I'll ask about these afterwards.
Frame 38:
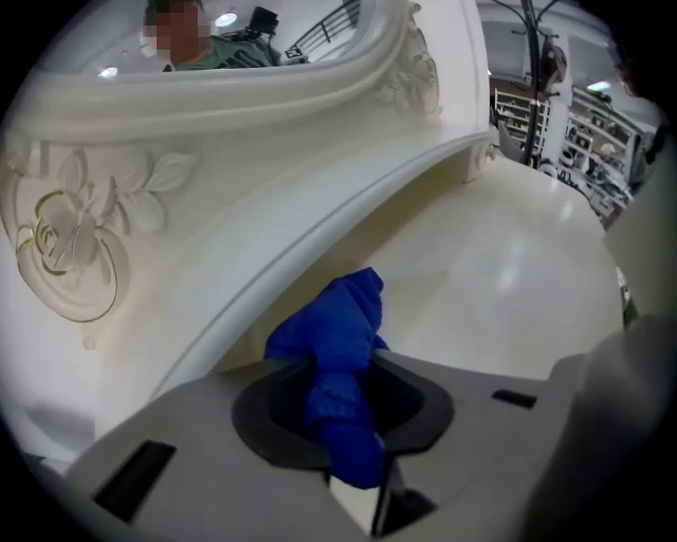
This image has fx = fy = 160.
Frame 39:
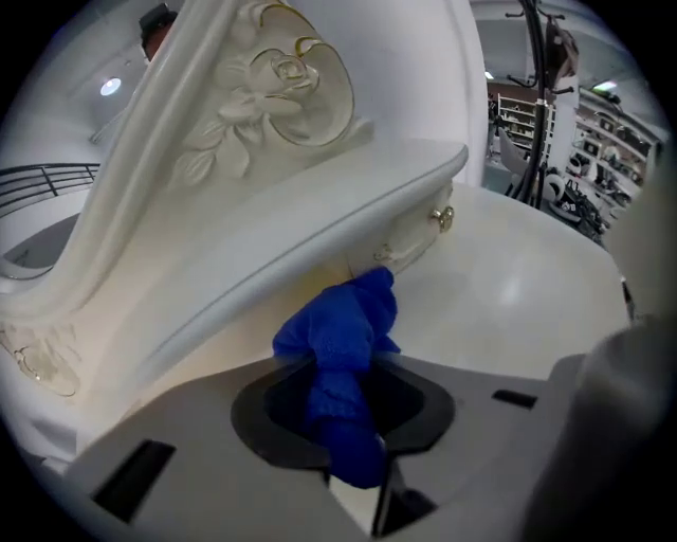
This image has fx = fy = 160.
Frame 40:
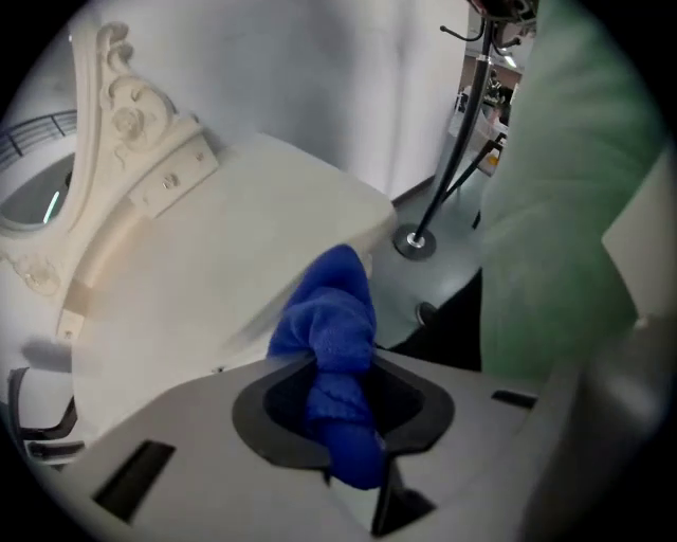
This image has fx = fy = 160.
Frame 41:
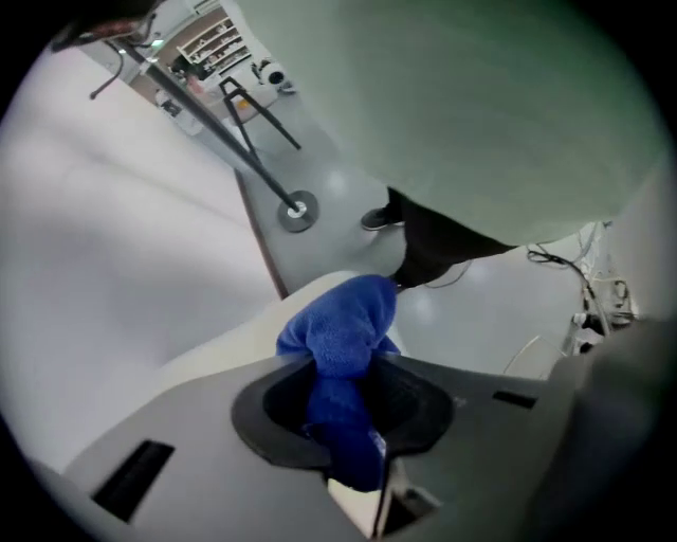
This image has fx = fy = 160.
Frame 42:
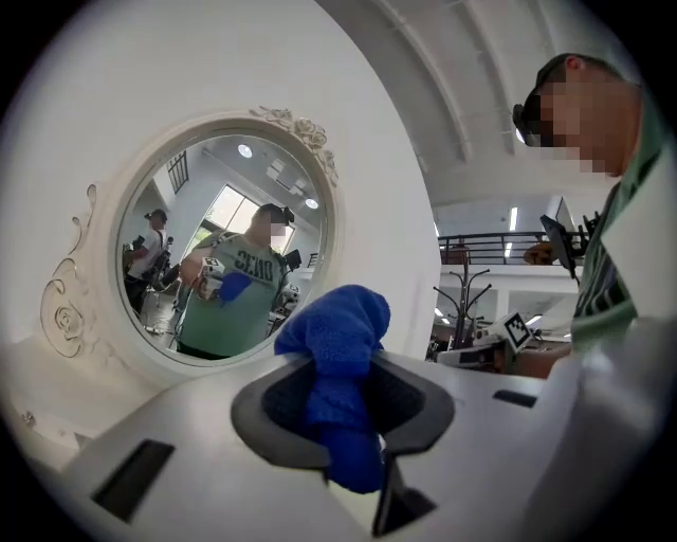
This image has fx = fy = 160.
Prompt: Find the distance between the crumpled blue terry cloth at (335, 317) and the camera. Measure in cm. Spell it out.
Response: ten centimetres

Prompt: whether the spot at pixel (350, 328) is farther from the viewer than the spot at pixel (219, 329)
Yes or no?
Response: no

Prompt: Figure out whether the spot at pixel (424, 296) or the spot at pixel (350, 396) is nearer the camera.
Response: the spot at pixel (350, 396)

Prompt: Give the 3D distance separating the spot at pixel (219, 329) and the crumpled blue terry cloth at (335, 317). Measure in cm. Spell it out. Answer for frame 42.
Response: thirty-four centimetres

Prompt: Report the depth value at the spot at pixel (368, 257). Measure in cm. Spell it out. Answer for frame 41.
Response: ninety-one centimetres

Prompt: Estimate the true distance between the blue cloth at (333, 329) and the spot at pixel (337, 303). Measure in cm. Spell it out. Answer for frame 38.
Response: two centimetres

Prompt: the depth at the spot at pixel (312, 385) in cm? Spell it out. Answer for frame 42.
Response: eight centimetres

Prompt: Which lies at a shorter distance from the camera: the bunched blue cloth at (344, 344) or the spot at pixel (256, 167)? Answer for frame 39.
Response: the bunched blue cloth at (344, 344)

